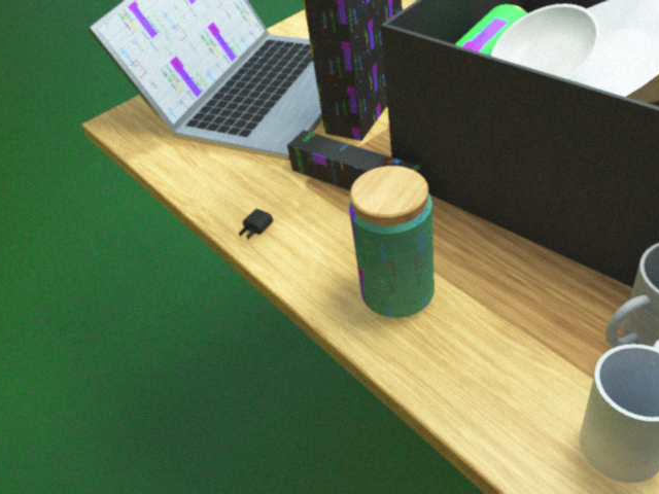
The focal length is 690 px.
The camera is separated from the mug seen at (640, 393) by twenty-four inches.
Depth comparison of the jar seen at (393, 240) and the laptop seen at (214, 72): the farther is the laptop.
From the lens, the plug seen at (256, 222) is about thirty-four inches away.
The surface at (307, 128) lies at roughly forty inches from the camera.
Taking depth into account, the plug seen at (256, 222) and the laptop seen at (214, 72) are fifteen inches apart.
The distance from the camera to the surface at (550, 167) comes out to twenty-eight inches.
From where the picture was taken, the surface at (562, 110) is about twenty-six inches away.
